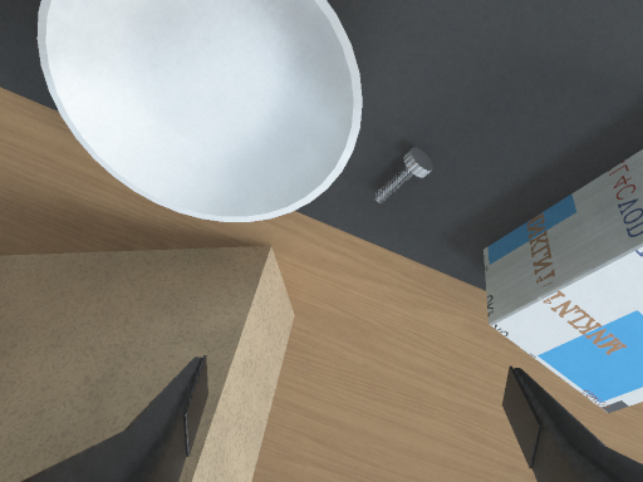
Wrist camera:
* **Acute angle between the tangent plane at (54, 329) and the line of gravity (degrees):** 0
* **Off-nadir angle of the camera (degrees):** 43
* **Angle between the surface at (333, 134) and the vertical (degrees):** 44
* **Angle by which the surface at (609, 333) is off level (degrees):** 0
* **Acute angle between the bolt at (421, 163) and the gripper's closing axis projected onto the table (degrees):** 56
